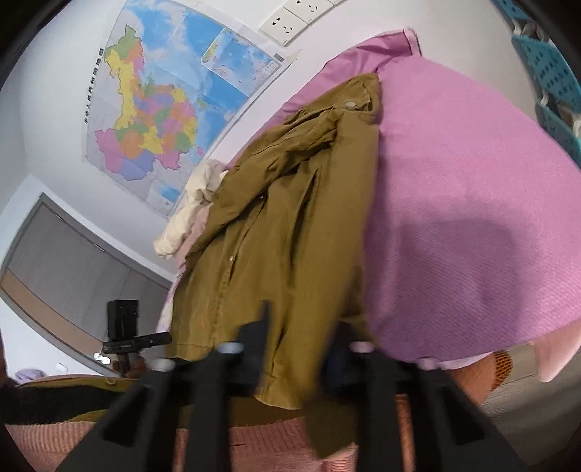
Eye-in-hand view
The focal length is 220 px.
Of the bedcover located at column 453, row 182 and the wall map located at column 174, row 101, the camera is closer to the bedcover.
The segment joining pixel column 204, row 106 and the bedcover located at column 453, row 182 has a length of 69 cm.
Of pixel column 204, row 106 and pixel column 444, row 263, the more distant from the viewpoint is pixel column 204, row 106.
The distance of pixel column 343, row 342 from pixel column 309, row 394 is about 3 cm.
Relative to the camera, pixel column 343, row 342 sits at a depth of 9 cm.
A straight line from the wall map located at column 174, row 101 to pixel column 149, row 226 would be 84 cm long.
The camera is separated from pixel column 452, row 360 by 8 cm.
